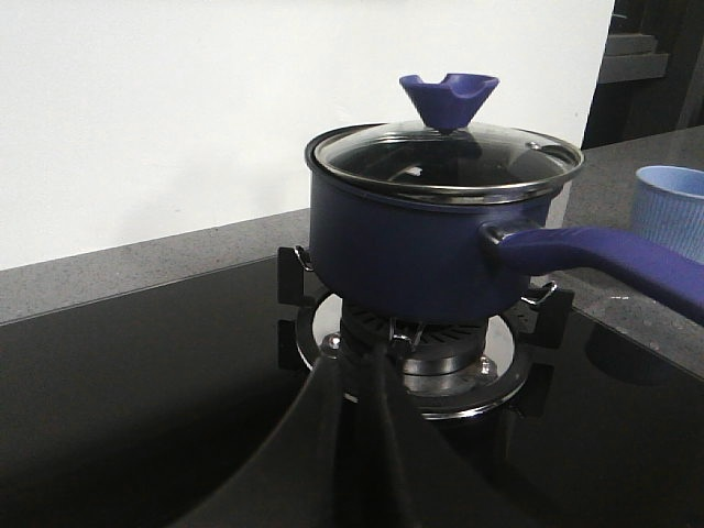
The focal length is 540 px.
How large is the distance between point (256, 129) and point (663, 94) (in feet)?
5.02

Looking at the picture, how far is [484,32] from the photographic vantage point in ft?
2.24

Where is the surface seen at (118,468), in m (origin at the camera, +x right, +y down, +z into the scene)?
(-0.129, 0.124, 0.301)

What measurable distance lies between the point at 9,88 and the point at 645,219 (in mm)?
541

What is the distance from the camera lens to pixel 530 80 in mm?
773

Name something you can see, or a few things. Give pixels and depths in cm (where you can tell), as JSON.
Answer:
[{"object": "long blue handle", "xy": [617, 260], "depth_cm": 22.7}, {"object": "glass lid", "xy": [446, 161]}, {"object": "blue lid knob", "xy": [448, 97], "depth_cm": 29.9}, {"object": "light blue cup", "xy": [672, 209], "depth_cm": 46.3}]

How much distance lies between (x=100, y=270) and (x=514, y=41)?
0.57m

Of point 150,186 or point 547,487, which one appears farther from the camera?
point 150,186

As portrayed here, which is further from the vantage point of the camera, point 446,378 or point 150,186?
point 150,186

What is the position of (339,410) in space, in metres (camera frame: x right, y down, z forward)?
(-0.002, 0.030, 0.096)

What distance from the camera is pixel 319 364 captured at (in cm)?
10.4

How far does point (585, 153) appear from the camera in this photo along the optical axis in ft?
2.99

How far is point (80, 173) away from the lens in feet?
1.57

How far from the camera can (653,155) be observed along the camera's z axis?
925mm

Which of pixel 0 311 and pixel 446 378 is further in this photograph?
pixel 0 311

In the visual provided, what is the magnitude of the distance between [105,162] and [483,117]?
48.6 cm

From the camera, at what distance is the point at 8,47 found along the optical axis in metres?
0.41

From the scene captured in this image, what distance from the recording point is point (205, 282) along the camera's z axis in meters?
0.47
